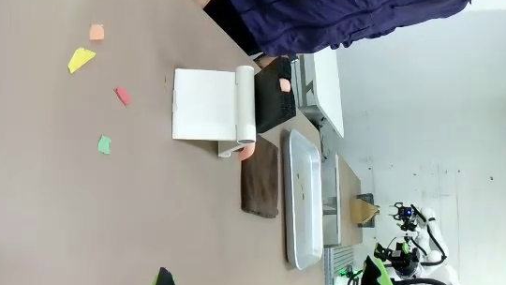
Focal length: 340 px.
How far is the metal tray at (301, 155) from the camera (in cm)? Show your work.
Actual size ≈ 36.7 cm
Opposite edges: (300, 134), (305, 267)
Size in the image = √((305 − 300)² + (267 − 134)²) = 133 px
Distance = focal length × actual size / size in the image = 340 × 36.7 / 133 = 93.8 cm
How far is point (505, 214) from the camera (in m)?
2.848
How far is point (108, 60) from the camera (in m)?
0.324
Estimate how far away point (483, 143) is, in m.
3.035
